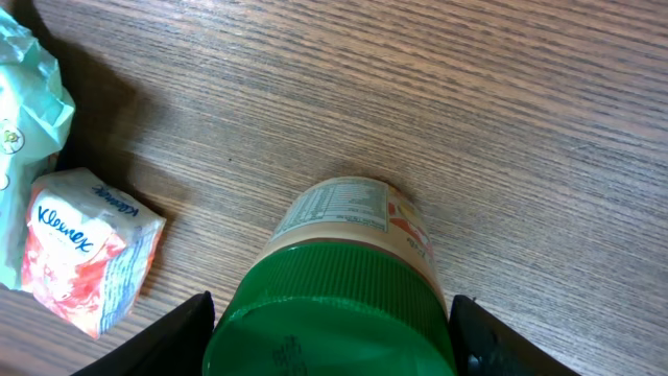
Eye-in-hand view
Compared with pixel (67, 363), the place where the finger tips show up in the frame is higher.
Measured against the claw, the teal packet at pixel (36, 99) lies left.
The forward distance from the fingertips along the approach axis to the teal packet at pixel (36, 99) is 2.1 inches.
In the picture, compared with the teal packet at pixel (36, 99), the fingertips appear lower.
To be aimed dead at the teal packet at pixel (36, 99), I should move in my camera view up.
